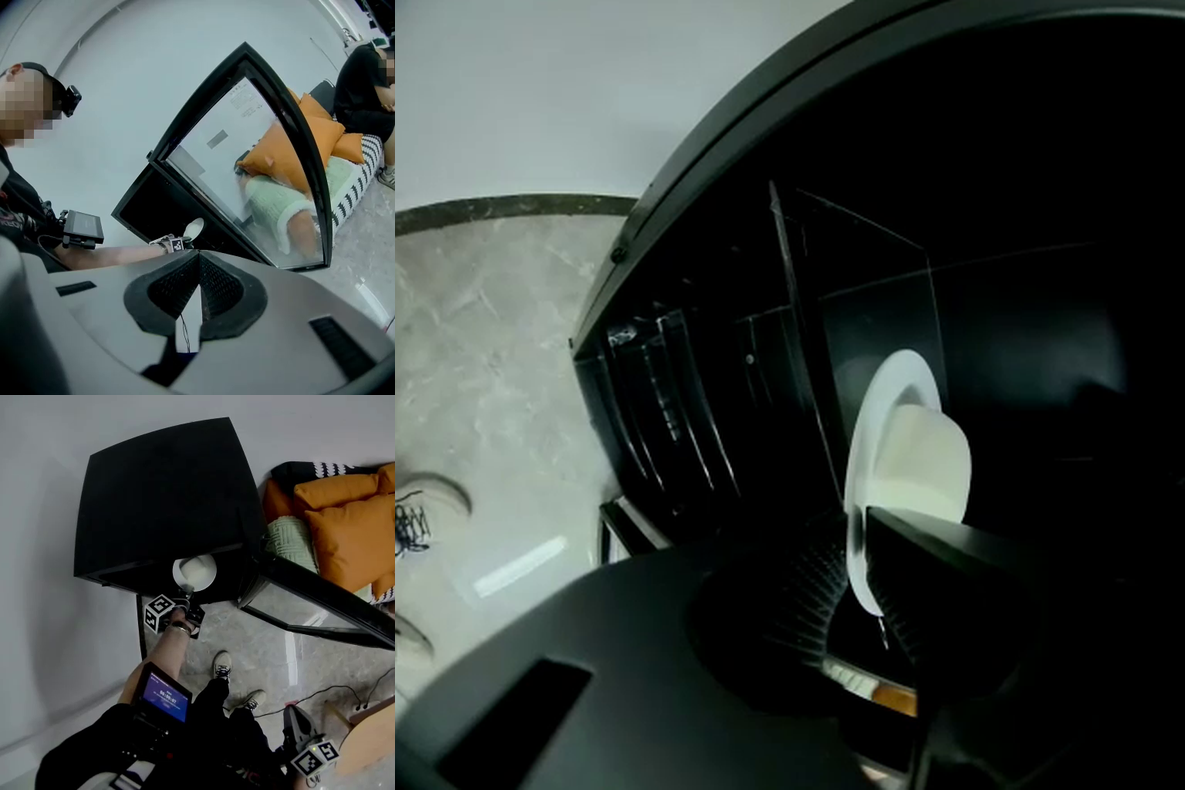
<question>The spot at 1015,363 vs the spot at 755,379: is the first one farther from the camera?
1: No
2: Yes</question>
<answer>1</answer>
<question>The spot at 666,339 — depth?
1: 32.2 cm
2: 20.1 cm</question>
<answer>1</answer>
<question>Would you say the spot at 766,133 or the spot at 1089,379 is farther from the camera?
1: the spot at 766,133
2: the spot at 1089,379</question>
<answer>2</answer>
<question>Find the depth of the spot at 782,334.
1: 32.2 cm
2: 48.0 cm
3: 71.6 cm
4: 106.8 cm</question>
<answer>2</answer>
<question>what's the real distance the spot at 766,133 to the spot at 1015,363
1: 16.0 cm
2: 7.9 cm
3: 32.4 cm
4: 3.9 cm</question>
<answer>3</answer>
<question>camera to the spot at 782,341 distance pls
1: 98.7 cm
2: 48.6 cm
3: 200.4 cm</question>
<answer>2</answer>
